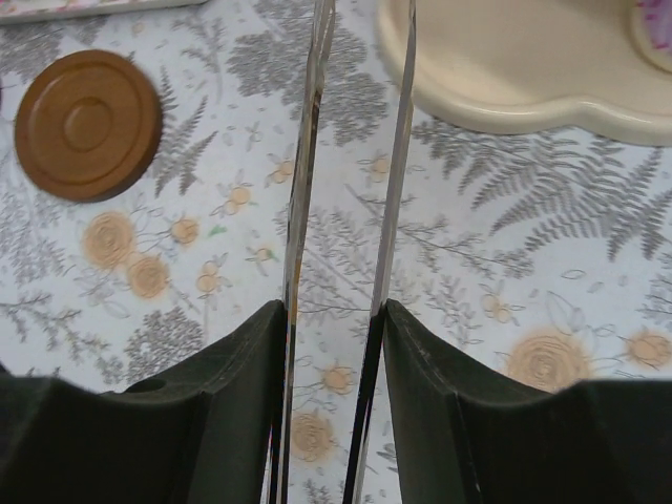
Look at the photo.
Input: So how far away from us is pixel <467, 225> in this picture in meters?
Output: 0.25 metres
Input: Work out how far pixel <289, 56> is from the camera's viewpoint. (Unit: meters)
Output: 0.28 metres
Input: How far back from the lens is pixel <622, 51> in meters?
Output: 0.24 metres
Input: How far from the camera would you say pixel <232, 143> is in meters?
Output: 0.28 metres
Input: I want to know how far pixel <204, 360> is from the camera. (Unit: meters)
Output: 0.09 metres
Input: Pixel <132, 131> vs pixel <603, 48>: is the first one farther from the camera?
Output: yes
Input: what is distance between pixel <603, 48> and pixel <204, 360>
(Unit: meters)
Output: 0.28 metres
